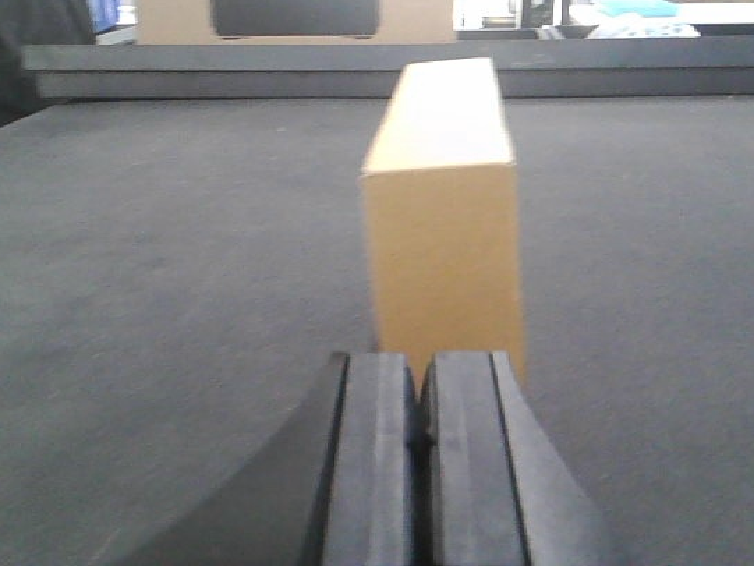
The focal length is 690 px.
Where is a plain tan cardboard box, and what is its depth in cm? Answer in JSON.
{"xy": [439, 167], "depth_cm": 25.5}
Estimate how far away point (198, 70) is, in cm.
102.9
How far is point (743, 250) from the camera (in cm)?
52.6
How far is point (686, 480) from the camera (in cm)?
30.9
